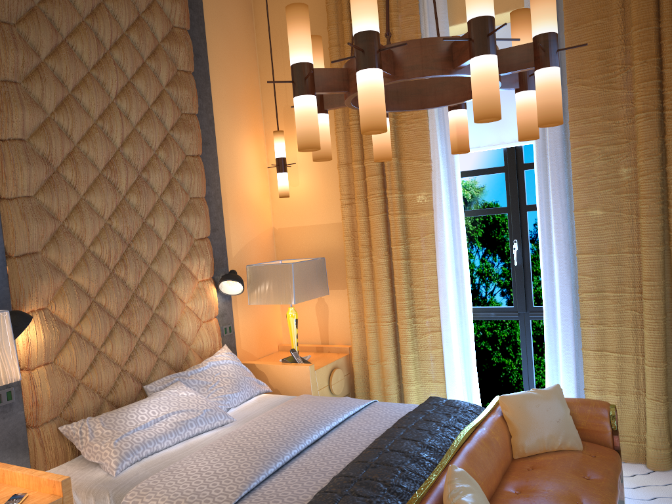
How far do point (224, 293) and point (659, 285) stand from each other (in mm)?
2864

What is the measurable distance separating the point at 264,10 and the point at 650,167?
10.6 feet

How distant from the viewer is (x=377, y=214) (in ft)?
14.1

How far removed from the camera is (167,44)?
12.8 ft

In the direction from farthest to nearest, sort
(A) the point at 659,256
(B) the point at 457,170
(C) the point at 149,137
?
1. (B) the point at 457,170
2. (C) the point at 149,137
3. (A) the point at 659,256

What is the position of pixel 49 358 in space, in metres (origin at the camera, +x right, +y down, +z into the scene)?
(-1.51, 0.50, 3.06)

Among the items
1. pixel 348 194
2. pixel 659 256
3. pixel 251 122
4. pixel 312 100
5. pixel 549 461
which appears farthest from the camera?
pixel 251 122

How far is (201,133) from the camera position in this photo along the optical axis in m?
4.21

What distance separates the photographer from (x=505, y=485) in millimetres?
2692

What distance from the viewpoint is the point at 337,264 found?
475 centimetres

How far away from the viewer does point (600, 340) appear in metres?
3.72

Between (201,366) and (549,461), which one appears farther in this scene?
(201,366)

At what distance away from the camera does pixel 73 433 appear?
3.06m

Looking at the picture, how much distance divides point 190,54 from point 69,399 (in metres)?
2.42

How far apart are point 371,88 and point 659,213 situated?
2386 mm

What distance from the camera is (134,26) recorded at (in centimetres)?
367

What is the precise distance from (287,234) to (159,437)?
2.27 metres

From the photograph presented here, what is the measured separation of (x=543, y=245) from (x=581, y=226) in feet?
0.92

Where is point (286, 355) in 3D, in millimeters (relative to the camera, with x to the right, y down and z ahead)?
(-410, 754, 4811)

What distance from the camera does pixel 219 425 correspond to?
339cm

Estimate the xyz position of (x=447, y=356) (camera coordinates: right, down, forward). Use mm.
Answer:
(806, 666, 4192)

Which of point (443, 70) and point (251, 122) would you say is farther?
point (251, 122)

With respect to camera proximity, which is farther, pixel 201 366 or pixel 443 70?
pixel 201 366
